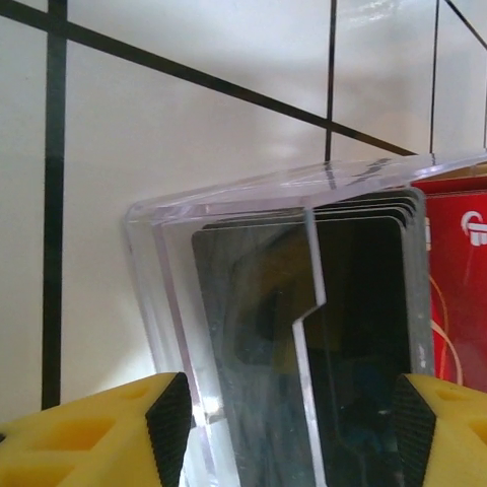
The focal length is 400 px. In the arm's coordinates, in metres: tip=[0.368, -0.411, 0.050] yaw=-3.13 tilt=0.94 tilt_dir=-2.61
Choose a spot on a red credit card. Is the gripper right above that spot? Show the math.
Red credit card: at (472, 222)
Going straight down, the gripper lands at: (196, 358)
Offset right in the image ≈ 0.055 m
Offset up in the image ≈ 0.040 m
Image right, in the arm's axes = (cos(yaw), sin(yaw)) = (cos(-3.13), sin(-3.13)) = (-1.000, -0.012)
Image up, in the arm's axes = (-sin(yaw), cos(yaw)) = (0.012, -1.000)
Move = offset right × image right + offset up × image up = 0.055 × (-1.000, -0.012) + 0.040 × (0.012, -1.000) = (-0.055, -0.041) m
New position = tip + move = (0.368, -0.411) + (-0.055, -0.041) = (0.313, -0.452) m
Length of the move = √((-0.055)² + (-0.041)²) = 0.069 m
Lined up (within 0.02 m)? 0.069 ≥ 0.02, so no
